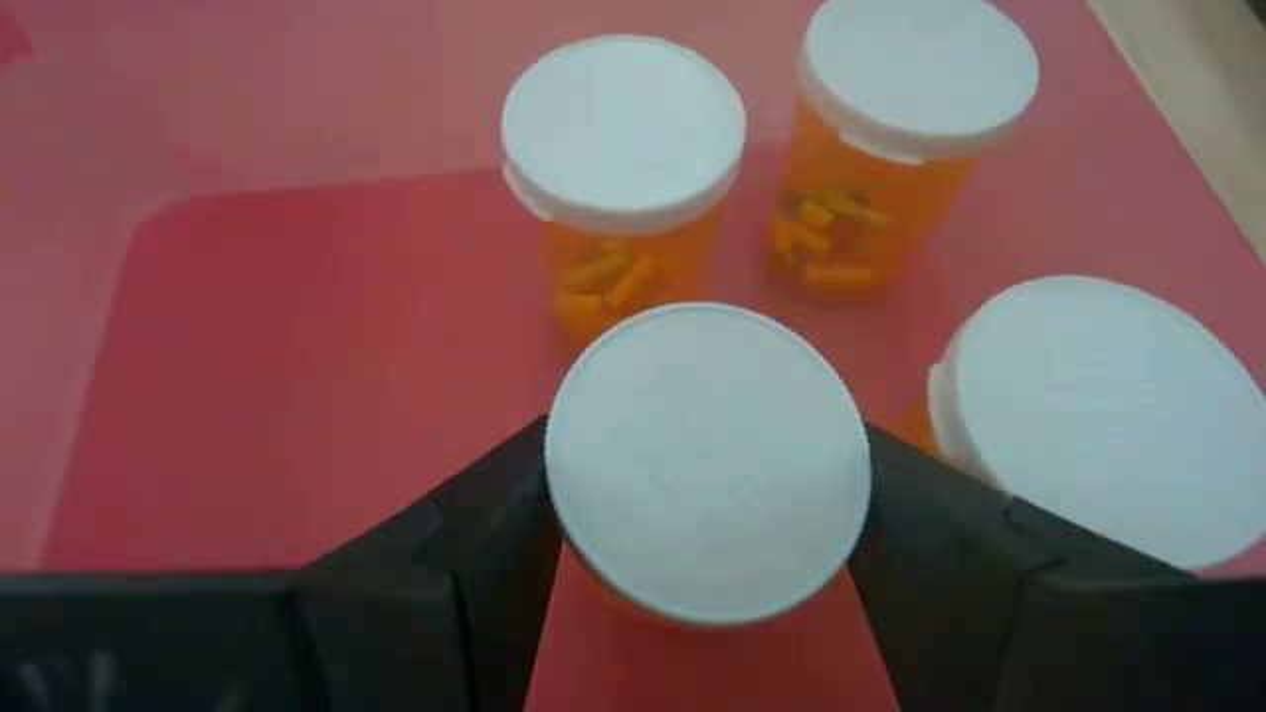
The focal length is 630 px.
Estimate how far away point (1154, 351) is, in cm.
9.9
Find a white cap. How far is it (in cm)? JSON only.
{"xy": [709, 447], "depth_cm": 8.9}
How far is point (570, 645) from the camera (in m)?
0.140
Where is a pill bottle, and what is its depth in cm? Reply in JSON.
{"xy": [916, 66], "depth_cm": 13.1}
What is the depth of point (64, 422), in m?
0.164
